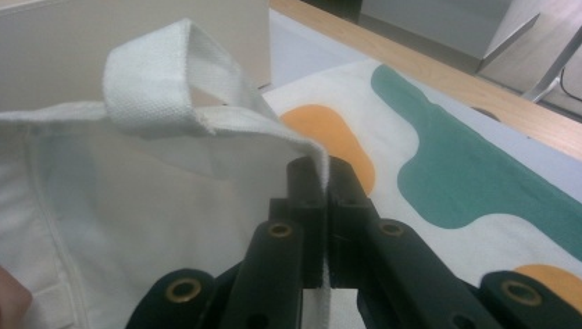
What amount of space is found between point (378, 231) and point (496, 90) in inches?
17.10

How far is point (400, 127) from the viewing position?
24.9 cm

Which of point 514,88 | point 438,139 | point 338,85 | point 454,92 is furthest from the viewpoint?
point 514,88

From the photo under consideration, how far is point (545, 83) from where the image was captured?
4.538 feet

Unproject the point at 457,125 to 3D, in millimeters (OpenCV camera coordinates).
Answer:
(131, -31, 237)

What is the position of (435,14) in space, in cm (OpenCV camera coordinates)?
(75.5, -78.4, 157.1)

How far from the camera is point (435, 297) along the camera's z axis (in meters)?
0.051

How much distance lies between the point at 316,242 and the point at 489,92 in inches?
16.91

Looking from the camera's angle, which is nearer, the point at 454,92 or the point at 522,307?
the point at 522,307

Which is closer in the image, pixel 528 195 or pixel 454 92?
pixel 528 195

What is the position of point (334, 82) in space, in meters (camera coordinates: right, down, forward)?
(0.040, -0.076, 0.280)

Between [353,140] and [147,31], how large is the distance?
0.618ft

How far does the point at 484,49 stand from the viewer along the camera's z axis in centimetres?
149.0

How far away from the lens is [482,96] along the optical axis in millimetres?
395

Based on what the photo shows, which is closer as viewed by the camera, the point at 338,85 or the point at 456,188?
the point at 456,188

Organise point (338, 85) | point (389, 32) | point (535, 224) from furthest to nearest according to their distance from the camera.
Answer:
point (389, 32) → point (338, 85) → point (535, 224)

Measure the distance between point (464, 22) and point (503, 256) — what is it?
5.490 feet

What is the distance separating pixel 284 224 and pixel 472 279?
17.0 cm

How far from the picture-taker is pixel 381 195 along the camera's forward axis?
22.2cm

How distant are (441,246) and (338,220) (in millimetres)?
155

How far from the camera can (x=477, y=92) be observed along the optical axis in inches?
15.78

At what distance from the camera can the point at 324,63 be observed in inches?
15.89

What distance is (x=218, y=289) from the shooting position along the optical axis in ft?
0.188
